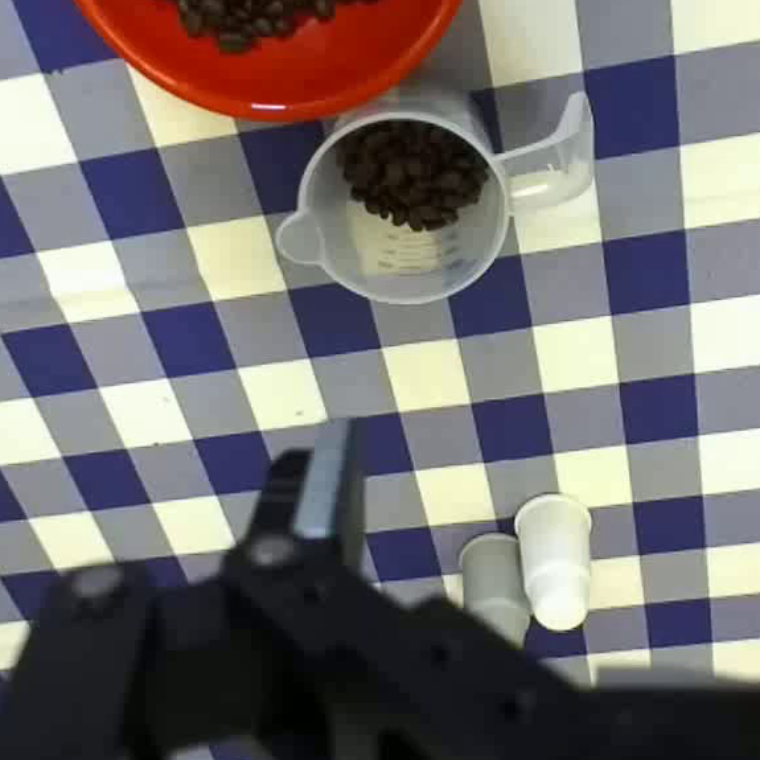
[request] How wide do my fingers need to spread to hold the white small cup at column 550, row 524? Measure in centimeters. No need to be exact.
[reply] Roughly 4 cm.
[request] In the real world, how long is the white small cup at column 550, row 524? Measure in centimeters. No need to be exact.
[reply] Probably 8 cm.
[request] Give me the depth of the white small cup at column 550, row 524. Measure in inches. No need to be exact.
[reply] 22 in.
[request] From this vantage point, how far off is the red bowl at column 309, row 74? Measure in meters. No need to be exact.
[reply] Depth: 0.41 m.
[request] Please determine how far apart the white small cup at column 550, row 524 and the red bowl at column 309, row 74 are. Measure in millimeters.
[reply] Roughly 292 mm.
